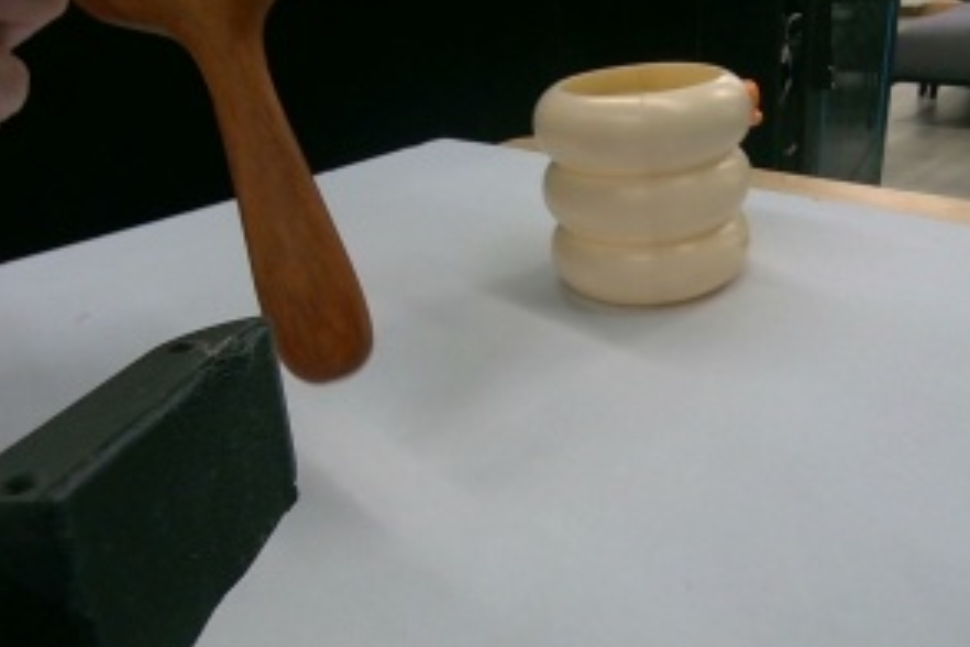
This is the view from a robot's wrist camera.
To fit around the cup, the fingers should spread 95 mm.
Relative to the camera, the cup sits at a depth of 318 mm.
The brush handle has a depth from the camera of 201 mm.
